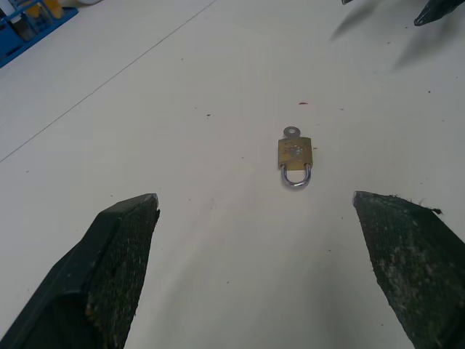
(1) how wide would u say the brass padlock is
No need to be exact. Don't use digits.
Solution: Two centimetres.
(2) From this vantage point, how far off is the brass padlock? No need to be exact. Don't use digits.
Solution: Nineteen centimetres.
